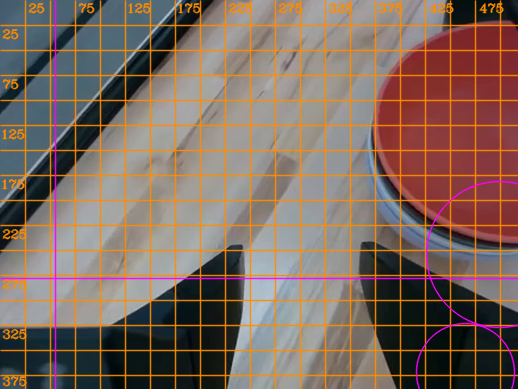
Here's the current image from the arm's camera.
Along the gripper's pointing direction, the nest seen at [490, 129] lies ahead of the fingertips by 17cm.
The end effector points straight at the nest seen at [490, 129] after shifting 16cm to the right and 1cm up.
